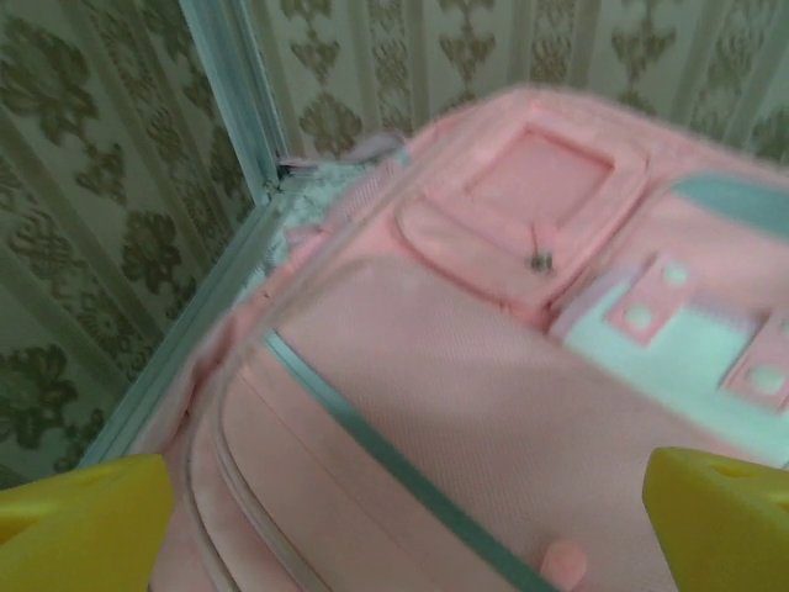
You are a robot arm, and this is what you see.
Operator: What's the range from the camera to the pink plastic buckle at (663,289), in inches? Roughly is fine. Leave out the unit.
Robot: 10
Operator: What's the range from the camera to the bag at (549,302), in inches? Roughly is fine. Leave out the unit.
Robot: 10
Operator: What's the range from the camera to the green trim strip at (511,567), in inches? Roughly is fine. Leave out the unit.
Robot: 7
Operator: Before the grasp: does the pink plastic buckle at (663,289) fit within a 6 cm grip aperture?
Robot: yes
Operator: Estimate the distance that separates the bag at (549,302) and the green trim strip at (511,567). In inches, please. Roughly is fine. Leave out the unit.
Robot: 5
